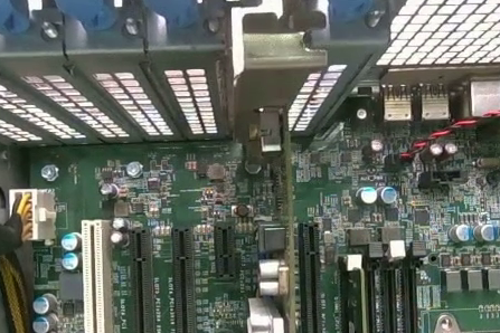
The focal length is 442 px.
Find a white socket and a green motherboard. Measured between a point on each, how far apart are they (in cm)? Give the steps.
White socket: pixel (95, 314), depth: about 20.4 cm
Green motherboard: pixel (195, 191), depth: about 21.8 cm
Difference across the image: about 7.3 cm
Depth difference = 21.8 - 20.4 = 1.4 cm
Straight-line distance = sqrt(difference across the image^2 + depth difference^2) = sqrt(7.3^2 + 1.4^2) = 7.4 cm
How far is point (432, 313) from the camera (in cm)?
21.7
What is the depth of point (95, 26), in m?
0.106
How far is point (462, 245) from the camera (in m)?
0.219
